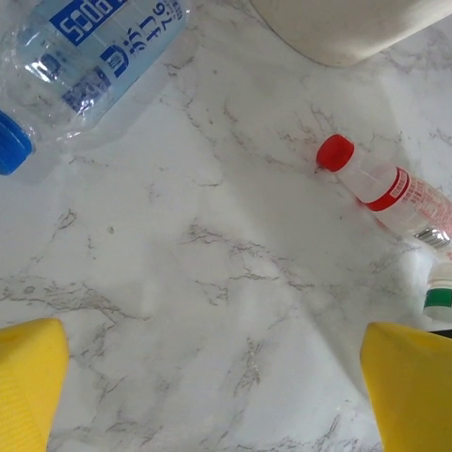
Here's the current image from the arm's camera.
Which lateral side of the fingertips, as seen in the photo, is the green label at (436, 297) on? Right.
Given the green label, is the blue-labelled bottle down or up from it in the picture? Up.
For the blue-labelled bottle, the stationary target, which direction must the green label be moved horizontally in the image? Left.
